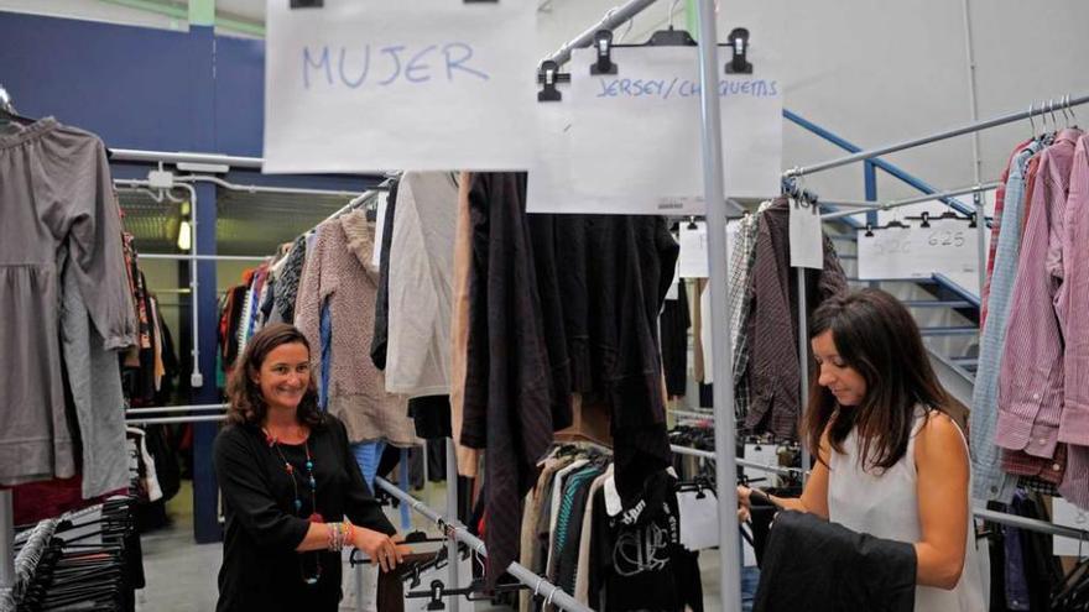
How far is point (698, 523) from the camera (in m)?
2.291
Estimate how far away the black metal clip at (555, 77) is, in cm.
133.5
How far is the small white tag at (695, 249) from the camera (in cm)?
394.3
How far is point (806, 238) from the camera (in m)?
3.053
